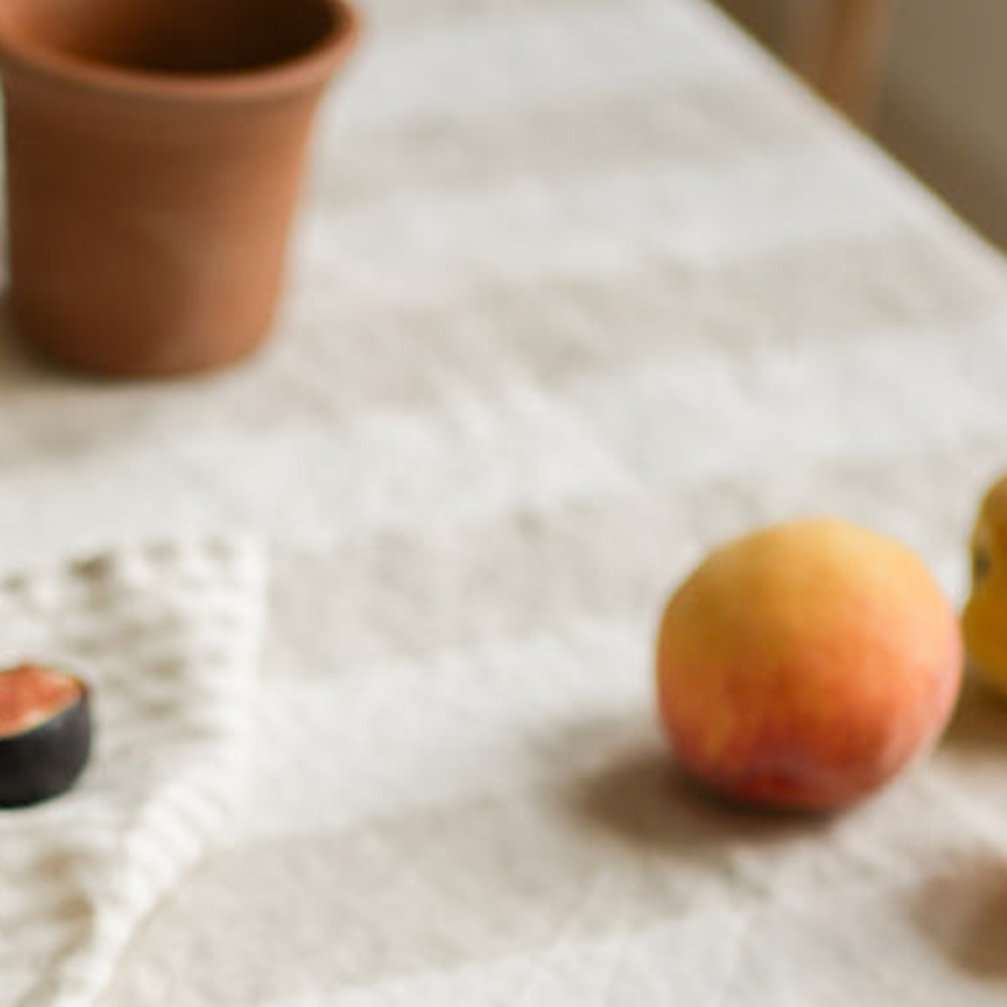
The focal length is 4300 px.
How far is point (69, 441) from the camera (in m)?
1.029
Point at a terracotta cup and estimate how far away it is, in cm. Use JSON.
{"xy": [154, 143], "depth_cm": 100.0}
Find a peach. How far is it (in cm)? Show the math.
Position in the image: (805, 665)
Edge pixels: (668, 726), (947, 602)
Apparent size = sqrt((947 - 668)^2 + (726 - 602)^2) = 305 px
True size ≈ 6.4 cm
Depth = focal length * true size / apparent size = 4300 * 6.4 / 305 = 90.2 cm
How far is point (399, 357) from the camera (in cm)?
106.4
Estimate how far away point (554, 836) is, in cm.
91.0
